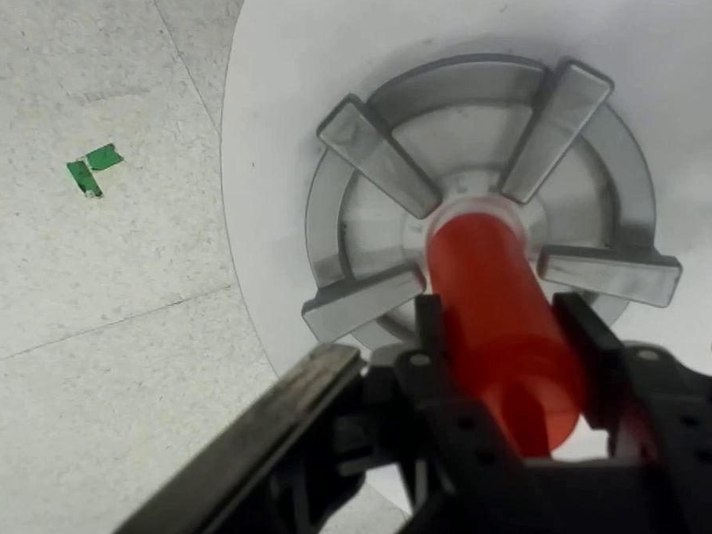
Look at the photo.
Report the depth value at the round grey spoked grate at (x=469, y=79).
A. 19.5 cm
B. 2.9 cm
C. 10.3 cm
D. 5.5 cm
A.

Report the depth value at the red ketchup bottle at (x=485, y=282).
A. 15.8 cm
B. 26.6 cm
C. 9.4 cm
A.

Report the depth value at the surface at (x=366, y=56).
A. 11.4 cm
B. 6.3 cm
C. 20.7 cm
C.

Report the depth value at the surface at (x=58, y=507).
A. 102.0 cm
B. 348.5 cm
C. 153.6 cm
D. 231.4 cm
A.

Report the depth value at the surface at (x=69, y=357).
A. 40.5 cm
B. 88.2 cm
B.

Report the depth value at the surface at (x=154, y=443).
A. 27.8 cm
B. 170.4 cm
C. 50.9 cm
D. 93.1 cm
D.

